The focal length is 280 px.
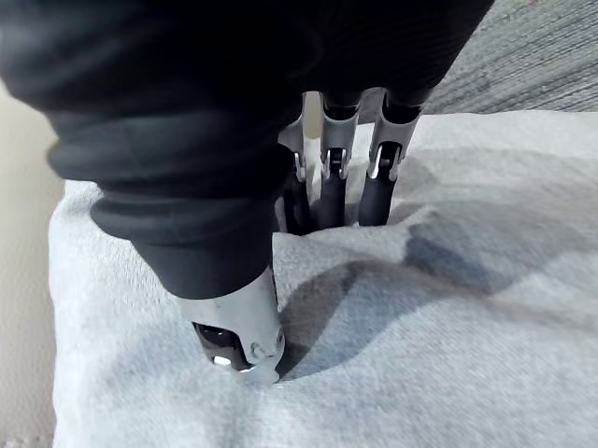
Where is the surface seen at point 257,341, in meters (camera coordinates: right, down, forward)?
(-0.009, 0.029, 0.078)

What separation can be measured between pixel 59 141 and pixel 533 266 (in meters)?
0.155

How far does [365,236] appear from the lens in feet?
0.454

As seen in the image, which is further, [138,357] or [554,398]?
[138,357]

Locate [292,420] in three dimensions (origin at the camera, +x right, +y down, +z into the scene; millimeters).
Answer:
(0, 60, 90)

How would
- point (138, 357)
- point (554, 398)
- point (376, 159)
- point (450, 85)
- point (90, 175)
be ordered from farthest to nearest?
point (450, 85) → point (376, 159) → point (138, 357) → point (554, 398) → point (90, 175)

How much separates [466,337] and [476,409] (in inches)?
0.84

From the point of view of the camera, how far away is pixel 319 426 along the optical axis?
88mm

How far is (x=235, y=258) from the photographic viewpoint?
2.43 inches

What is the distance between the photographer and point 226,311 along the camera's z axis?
6.7 centimetres

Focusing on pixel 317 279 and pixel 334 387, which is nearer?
pixel 334 387

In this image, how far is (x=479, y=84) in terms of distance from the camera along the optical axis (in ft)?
0.864

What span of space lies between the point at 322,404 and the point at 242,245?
64mm

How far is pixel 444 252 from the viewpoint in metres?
0.123

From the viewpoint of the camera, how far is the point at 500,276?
0.112m

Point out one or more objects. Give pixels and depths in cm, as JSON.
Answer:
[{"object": "cloth", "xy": [420, 327], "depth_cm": 10.0}]

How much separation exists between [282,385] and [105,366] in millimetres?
67

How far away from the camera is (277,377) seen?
97 millimetres
